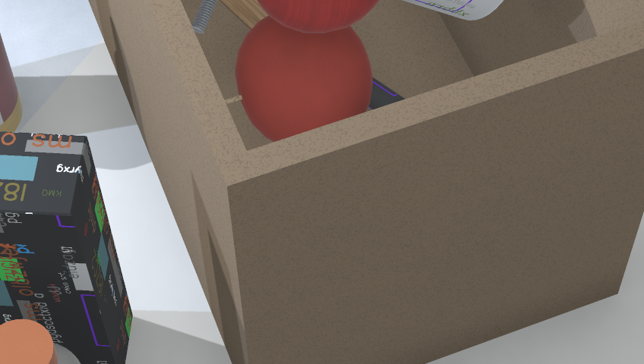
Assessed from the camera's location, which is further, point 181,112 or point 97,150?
point 97,150

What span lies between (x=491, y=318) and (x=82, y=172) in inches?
9.02

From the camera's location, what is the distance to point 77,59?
0.876 metres

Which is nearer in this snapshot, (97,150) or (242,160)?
(242,160)

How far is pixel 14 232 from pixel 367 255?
15.0cm

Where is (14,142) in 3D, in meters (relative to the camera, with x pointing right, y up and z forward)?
(-0.131, 0.017, 0.644)

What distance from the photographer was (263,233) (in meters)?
0.604

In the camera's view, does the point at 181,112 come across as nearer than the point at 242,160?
No

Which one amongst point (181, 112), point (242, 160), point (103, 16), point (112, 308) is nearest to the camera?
point (242, 160)

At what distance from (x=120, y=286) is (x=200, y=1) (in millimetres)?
220

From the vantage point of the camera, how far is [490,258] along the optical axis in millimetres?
698

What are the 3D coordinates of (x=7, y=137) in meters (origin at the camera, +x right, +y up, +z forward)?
(-0.134, 0.019, 0.645)

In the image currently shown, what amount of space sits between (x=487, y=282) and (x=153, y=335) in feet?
0.586

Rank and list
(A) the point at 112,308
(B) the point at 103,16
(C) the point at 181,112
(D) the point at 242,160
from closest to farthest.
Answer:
(D) the point at 242,160 < (C) the point at 181,112 < (A) the point at 112,308 < (B) the point at 103,16

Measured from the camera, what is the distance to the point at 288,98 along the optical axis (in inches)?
29.43

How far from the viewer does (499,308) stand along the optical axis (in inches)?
29.40

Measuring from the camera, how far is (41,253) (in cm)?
65.3

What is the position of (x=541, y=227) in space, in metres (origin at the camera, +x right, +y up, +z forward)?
(0.100, -0.021, 0.692)

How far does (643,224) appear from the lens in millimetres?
811

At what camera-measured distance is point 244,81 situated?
0.762m

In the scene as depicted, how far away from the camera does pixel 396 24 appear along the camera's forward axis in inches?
34.75

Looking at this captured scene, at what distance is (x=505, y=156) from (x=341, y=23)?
0.437ft

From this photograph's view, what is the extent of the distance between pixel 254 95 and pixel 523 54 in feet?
0.456
